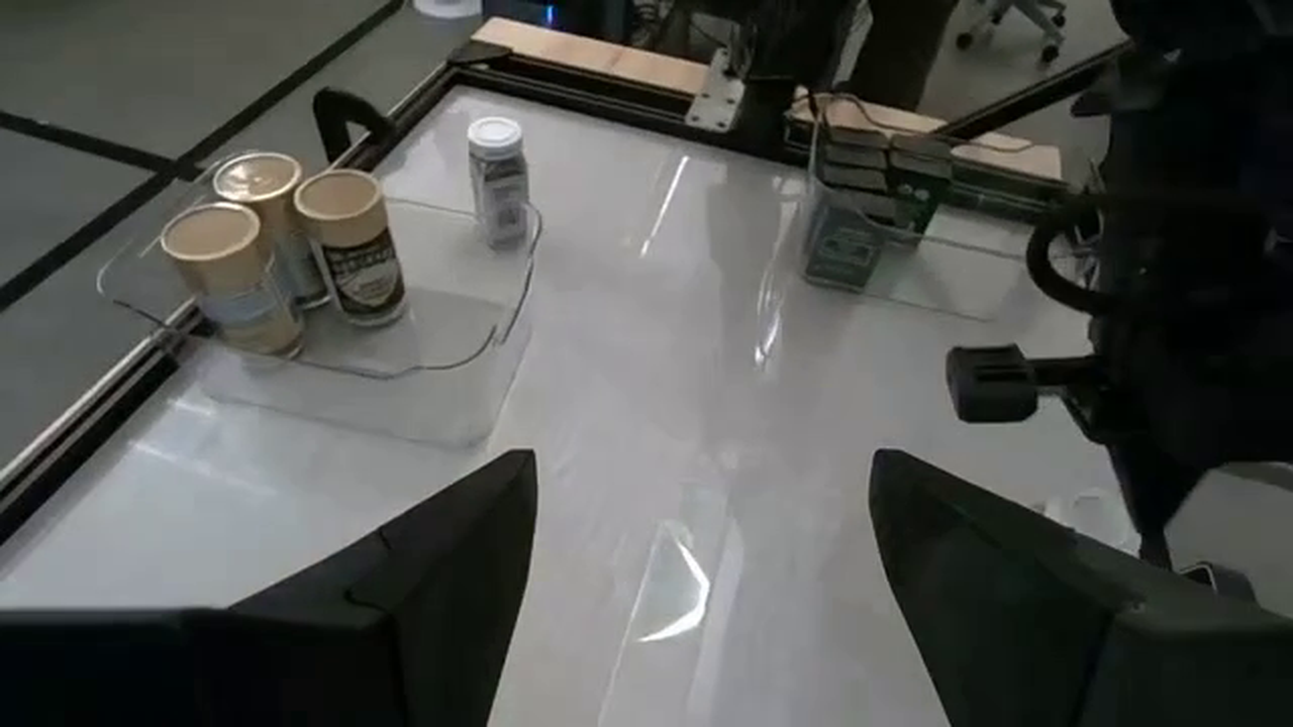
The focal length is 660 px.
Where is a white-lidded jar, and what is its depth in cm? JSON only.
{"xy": [495, 140], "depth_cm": 53.6}
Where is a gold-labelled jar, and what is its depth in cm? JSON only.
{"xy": [223, 259], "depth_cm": 41.7}
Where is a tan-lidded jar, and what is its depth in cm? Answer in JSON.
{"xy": [257, 178], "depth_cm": 46.3}
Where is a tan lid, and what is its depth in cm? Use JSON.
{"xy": [338, 194], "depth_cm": 46.2}
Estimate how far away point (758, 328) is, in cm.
57.7
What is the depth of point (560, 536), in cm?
44.2
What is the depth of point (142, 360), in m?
0.481
